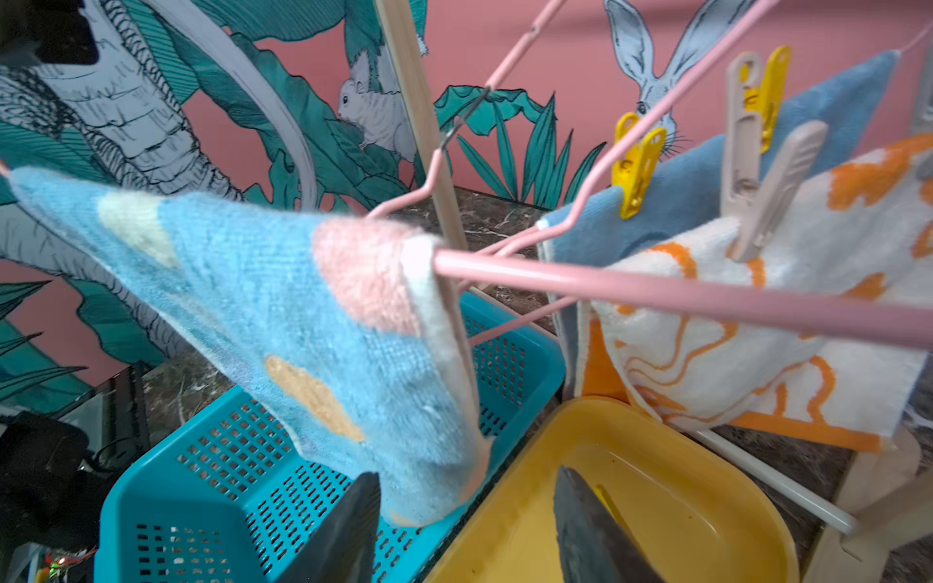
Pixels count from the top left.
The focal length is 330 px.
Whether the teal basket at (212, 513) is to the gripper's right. no
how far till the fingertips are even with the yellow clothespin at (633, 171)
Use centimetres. 12.6 centimetres
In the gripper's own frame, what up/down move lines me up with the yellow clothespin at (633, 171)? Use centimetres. up 6.7 centimetres
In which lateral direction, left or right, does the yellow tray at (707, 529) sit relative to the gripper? right
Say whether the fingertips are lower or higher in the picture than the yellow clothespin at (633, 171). lower
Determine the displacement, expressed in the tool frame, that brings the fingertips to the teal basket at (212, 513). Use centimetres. left 25.5 centimetres, down 23.9 centimetres, forward 14.0 centimetres
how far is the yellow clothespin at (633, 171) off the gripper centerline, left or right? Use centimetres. right 9.1 centimetres
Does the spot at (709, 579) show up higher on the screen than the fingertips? no
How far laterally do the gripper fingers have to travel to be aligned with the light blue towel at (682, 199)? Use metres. right 0.137 metres
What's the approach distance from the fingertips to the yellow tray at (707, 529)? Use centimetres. 9.3 centimetres
